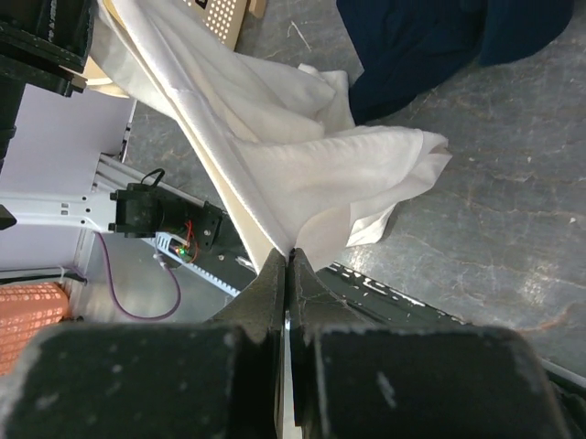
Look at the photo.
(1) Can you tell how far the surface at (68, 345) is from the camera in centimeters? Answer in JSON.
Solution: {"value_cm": 3.3}
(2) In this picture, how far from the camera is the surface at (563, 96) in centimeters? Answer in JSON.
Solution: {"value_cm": 38.9}
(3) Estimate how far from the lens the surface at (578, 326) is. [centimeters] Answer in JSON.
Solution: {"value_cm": 37.3}
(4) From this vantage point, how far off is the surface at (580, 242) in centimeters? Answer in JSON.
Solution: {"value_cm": 37.6}
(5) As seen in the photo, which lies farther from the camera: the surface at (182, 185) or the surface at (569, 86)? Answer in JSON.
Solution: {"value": "surface at (182, 185)"}
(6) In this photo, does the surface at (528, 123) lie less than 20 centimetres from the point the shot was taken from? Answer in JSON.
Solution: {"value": false}
